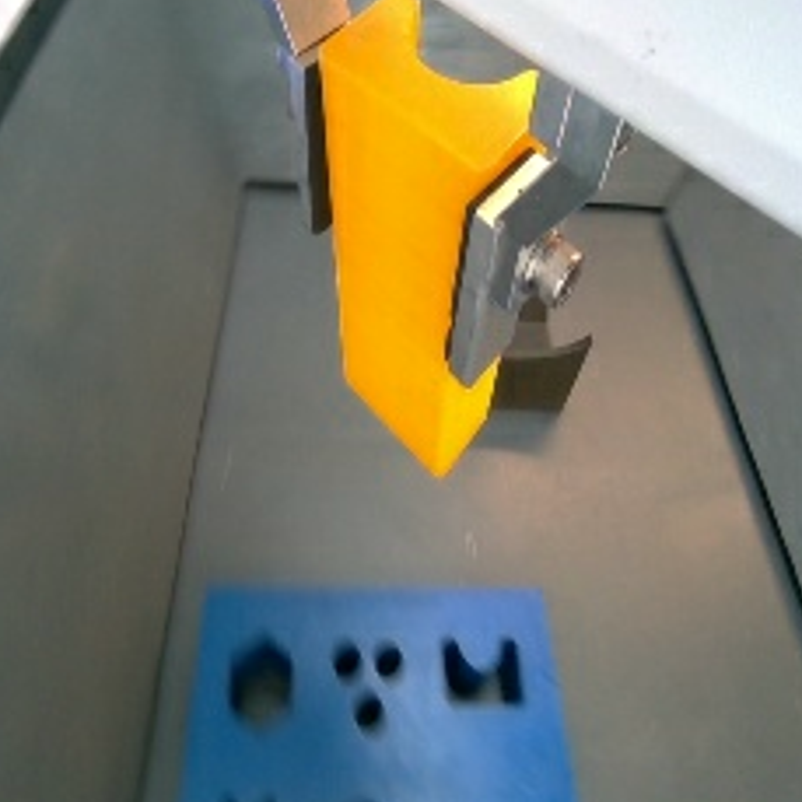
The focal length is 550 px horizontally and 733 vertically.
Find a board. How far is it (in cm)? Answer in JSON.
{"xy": [313, 719], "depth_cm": 33.1}
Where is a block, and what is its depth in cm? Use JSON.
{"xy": [551, 372], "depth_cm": 47.4}
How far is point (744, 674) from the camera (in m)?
0.406
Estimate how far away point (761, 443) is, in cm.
48.7
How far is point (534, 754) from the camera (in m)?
0.329
